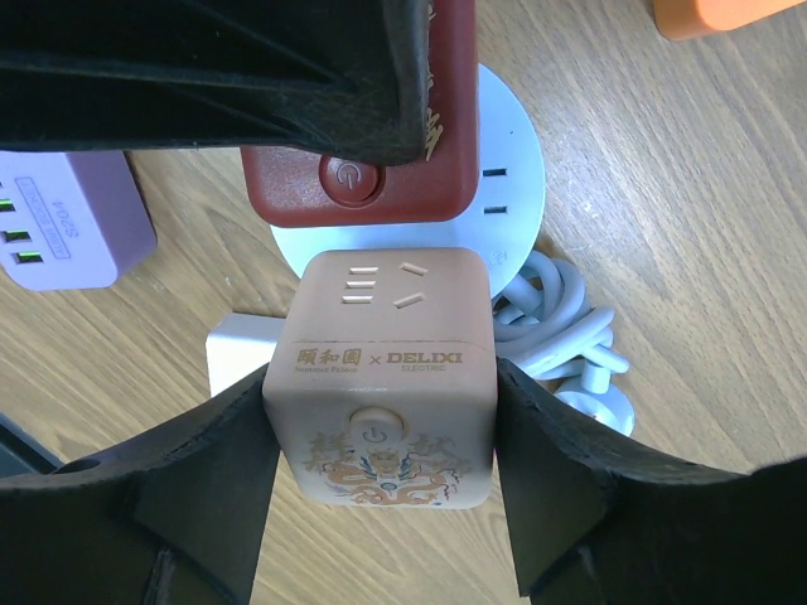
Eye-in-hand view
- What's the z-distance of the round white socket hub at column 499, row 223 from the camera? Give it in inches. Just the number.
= 6.4
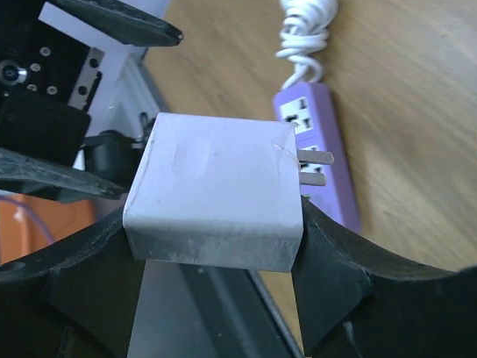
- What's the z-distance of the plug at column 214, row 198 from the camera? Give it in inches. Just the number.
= 4.4
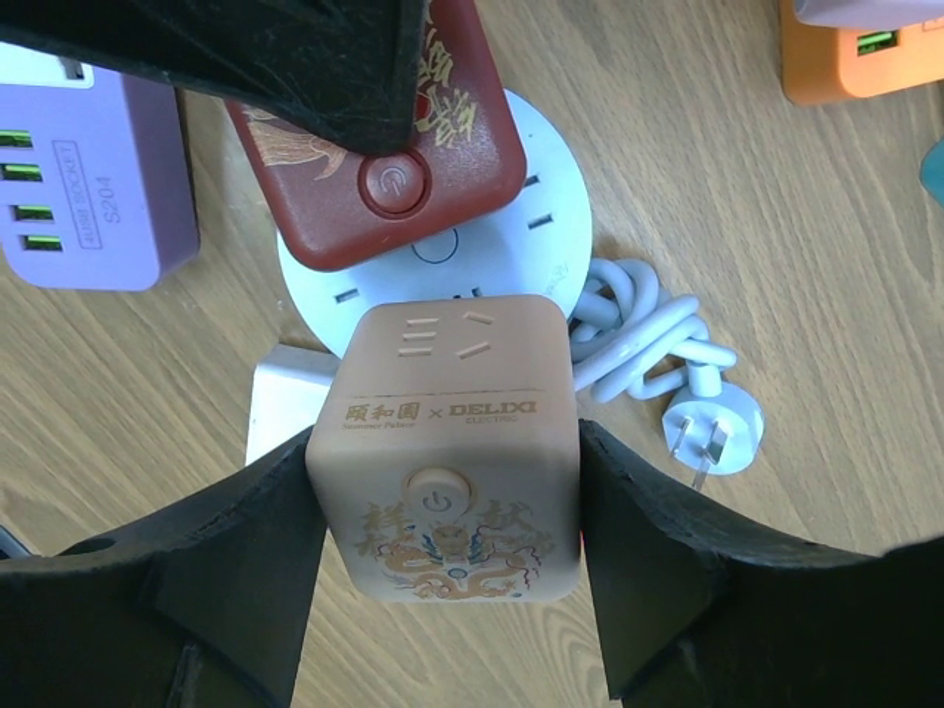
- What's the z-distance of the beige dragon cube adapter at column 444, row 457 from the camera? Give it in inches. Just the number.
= 4.4
